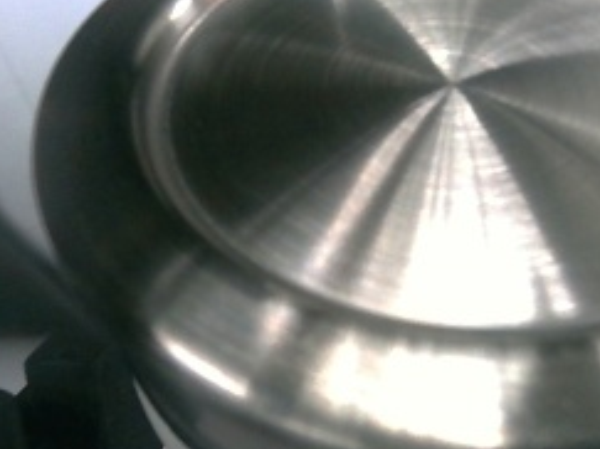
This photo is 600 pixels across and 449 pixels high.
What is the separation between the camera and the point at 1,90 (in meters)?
0.288

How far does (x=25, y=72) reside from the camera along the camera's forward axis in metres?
0.295

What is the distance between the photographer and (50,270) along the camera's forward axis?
218 mm

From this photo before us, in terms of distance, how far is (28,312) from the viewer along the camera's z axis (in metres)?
0.208

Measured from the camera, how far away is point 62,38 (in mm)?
313

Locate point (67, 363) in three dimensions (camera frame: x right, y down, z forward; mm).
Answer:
(-28, 17, 68)

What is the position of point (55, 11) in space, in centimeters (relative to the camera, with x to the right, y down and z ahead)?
(-13.9, -12.3, 33.0)

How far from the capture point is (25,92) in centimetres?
28.5

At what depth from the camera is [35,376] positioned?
2.74 inches

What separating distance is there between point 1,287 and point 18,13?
0.191 meters

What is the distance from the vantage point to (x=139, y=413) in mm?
77
